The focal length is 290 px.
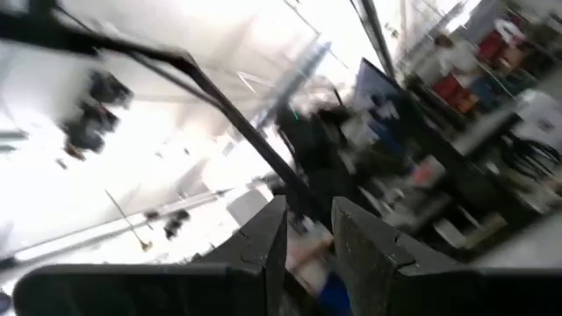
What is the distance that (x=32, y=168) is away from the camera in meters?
2.36

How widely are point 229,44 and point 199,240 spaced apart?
261.0cm

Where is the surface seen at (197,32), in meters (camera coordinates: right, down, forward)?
(-0.802, -1.170, 2.589)

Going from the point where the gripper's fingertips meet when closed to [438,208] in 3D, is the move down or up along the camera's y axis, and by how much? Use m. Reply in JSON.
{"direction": "down", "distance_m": 0.167}

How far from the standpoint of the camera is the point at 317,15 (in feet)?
11.03

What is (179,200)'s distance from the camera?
4.15 m

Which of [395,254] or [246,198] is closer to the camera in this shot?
[395,254]

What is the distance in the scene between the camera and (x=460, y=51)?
4.00 meters

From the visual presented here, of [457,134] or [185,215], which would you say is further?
[185,215]

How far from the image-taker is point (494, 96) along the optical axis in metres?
3.73

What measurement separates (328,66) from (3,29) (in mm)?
3679

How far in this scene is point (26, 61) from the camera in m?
1.89

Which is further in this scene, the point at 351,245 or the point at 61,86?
the point at 61,86

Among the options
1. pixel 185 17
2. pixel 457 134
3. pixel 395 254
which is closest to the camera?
pixel 395 254

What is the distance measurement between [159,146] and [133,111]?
68.6 centimetres

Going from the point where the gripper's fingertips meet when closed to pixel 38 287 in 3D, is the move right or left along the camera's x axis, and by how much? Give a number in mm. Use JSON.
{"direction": "left", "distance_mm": 41}

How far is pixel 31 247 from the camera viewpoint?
9.430ft

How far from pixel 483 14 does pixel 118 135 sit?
16.112ft

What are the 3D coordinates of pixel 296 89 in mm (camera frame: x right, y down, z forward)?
(163, -1006, 4052)

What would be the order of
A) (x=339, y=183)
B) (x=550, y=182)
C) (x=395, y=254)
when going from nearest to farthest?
(x=395, y=254), (x=339, y=183), (x=550, y=182)

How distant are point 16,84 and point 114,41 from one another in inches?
64.76

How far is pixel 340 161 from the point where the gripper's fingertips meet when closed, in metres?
0.34

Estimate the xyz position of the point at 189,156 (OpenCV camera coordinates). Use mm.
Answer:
(-1360, -58, 4047)

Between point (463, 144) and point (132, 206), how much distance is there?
382.3 cm

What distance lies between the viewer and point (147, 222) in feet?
12.18

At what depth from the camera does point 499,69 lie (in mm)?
3888

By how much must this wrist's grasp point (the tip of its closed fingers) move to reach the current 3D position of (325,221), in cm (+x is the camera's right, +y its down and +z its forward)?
(11.3, 16.8, 76.3)
